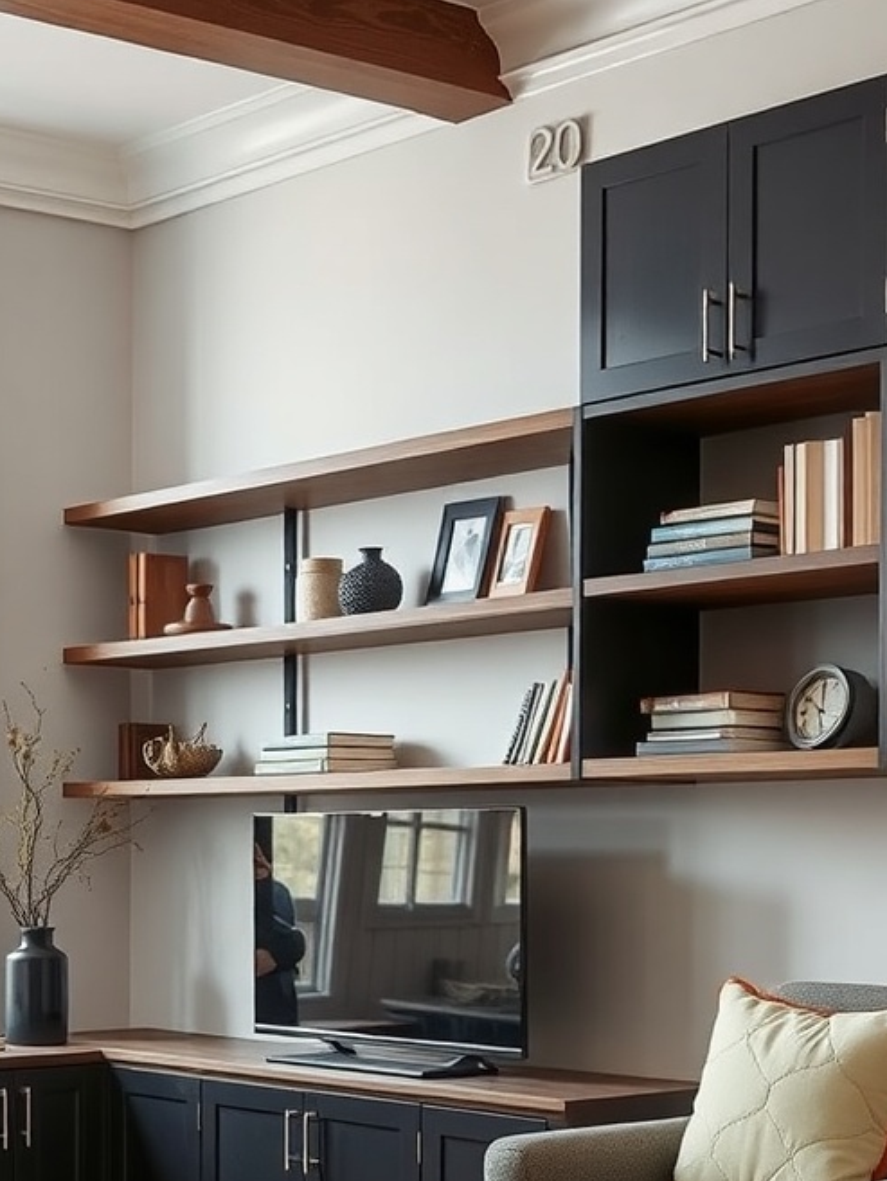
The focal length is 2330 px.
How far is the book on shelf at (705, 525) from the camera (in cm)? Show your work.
Edge pixels: (651, 528), (778, 527)
Real size ≈ 25.3 cm
Apparent size = √((778 - 651)² + (528 - 527)²) = 127 px
Distance = focal length · real size / apparent size = 2330 · 25.3 / 127 = 464.2 cm
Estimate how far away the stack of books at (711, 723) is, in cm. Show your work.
Edge pixels: (645, 724), (785, 717)
Real size ≈ 27.8 cm
Apparent size = √((785 - 645)² + (724 - 717)²) = 140 px
Distance = focal length · real size / apparent size = 2330 · 27.8 / 140 = 462.7 cm
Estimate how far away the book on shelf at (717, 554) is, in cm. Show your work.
Edge pixels: (644, 560), (777, 548)
Real size ≈ 26.7 cm
Apparent size = √((777 - 644)² + (560 - 548)²) = 134 px
Distance = focal length · real size / apparent size = 2330 · 26.7 / 134 = 464.3 cm
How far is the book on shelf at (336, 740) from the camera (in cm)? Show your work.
Edge pixels: (268, 744), (395, 739)
Real size ≈ 31.2 cm
Apparent size = √((395 - 268)² + (744 - 739)²) = 127 px
Distance = focal length · real size / apparent size = 2330 · 31.2 / 127 = 572.4 cm
